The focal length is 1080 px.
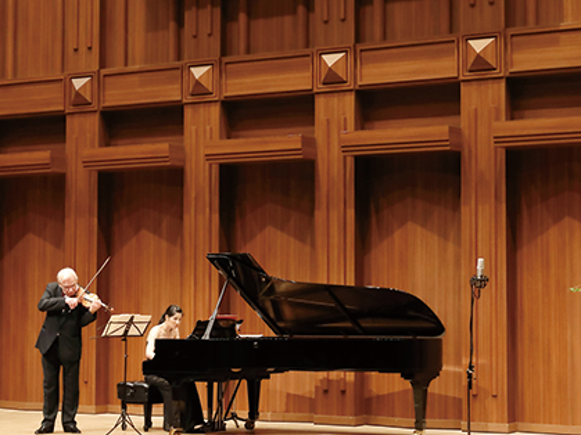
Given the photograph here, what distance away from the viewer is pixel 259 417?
376 inches

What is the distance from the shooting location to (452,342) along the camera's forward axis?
29.1 feet

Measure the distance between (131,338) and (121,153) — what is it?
68.3 inches

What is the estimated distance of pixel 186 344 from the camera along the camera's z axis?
7787 millimetres

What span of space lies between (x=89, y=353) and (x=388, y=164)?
3308mm

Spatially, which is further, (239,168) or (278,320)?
(239,168)

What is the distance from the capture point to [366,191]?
9.34m

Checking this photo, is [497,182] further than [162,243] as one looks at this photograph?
No

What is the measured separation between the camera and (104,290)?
10285mm

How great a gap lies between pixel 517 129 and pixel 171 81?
332 cm

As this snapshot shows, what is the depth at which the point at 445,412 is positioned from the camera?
8820mm

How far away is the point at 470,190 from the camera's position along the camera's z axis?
340 inches

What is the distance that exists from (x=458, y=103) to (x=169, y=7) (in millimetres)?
2978

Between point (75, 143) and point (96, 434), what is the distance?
10.4 feet

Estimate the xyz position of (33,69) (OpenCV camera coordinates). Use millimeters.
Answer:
(-2530, -1460, 10835)

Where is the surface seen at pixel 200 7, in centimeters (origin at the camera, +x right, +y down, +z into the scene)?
(-83, -193, 998)

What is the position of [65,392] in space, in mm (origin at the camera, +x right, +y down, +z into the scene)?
(-1720, 1345, 8450)

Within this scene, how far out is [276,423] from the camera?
366 inches

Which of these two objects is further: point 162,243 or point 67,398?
point 162,243

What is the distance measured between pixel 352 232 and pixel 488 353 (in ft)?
4.98

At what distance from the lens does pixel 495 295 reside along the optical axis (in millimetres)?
8517
